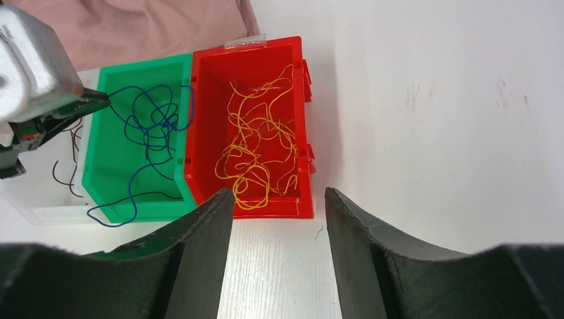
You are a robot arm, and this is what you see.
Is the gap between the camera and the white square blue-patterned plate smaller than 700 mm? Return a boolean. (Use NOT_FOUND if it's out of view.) NOT_FOUND
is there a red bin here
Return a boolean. true
